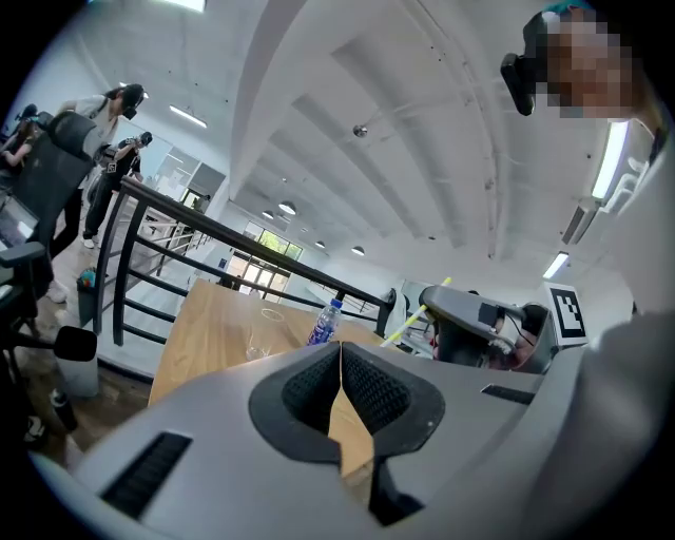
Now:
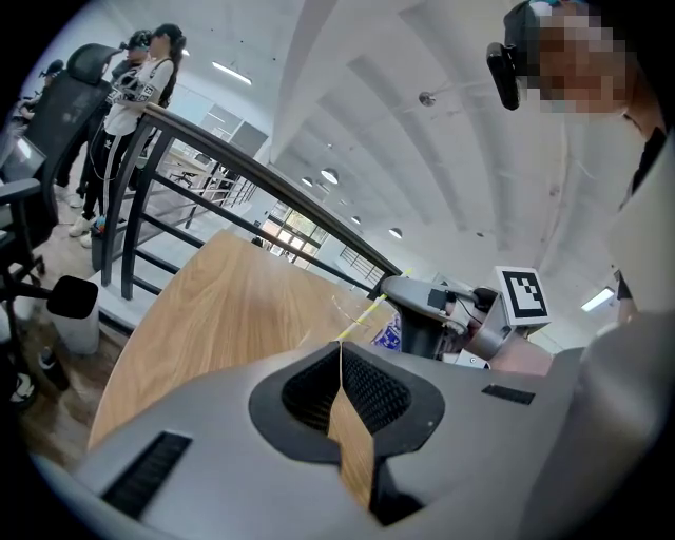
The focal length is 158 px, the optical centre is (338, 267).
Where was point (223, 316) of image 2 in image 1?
[210, 332]
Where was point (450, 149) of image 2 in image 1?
[391, 168]
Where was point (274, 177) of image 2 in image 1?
[231, 232]
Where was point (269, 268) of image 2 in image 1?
[235, 302]
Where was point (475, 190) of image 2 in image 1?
[420, 200]
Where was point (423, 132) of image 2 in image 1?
[365, 157]
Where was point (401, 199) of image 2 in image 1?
[357, 220]
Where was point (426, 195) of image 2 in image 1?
[379, 212]
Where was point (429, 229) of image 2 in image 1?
[388, 242]
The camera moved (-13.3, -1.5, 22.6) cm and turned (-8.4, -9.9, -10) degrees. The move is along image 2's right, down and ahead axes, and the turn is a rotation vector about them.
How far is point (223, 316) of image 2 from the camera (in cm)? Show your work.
Same point in image 1: (210, 332)
Lens distortion: too large to triangulate
Depth by eye: about 22.3 cm
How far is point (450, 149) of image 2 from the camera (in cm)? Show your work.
Same point in image 1: (391, 168)
Lens distortion: too large to triangulate
Depth by eye: about 256.0 cm
